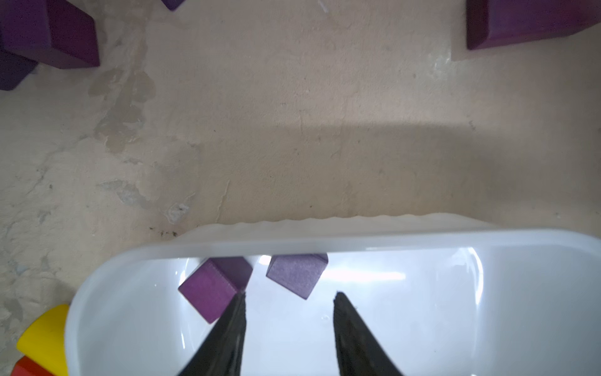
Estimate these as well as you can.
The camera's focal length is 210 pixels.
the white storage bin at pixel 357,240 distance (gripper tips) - 4.2 centimetres
